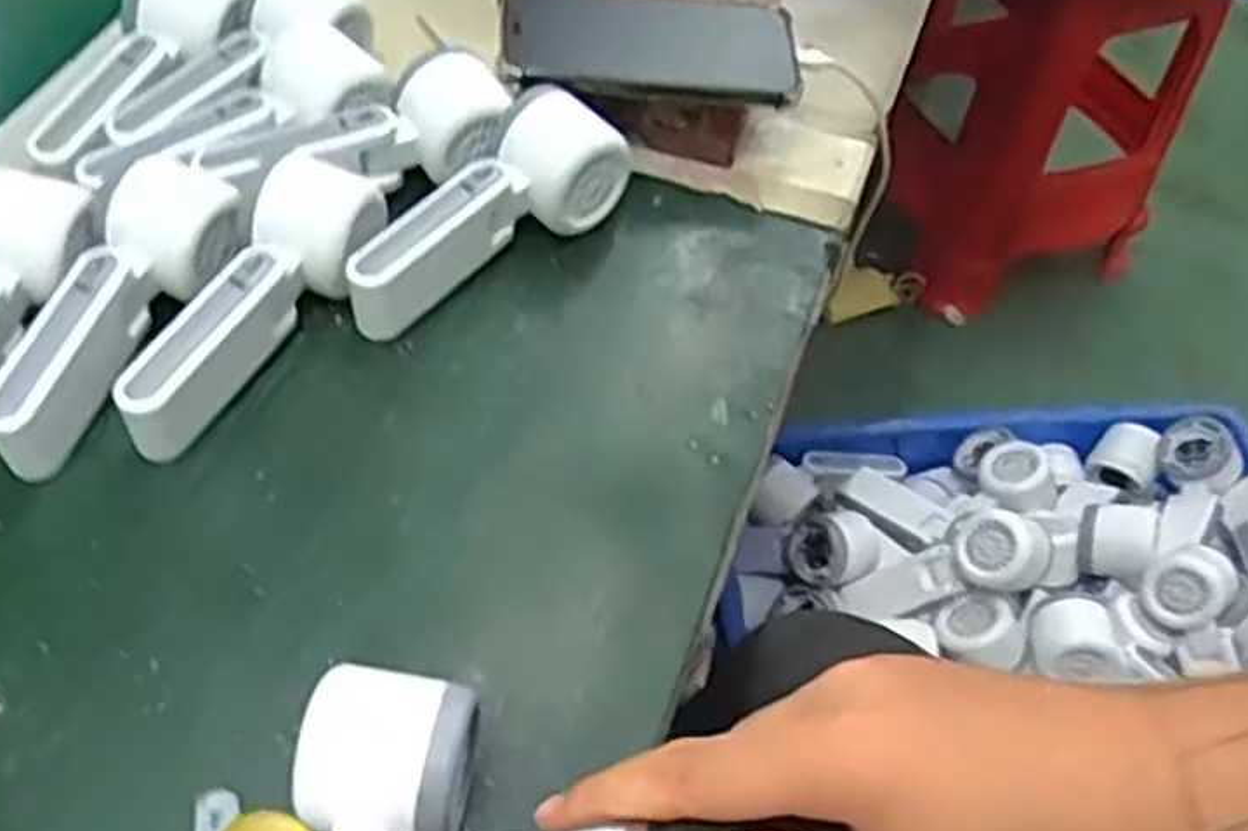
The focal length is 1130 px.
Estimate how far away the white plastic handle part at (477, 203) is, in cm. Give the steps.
Edges: (369, 341), (603, 119)
True size ≈ 15.9 cm
Size in pixels = √((603 − 369)² + (341 − 119)²) = 323 px
Depth = focal length × true size / size in pixels = 1130 × 15.9 / 323 = 55.6 cm
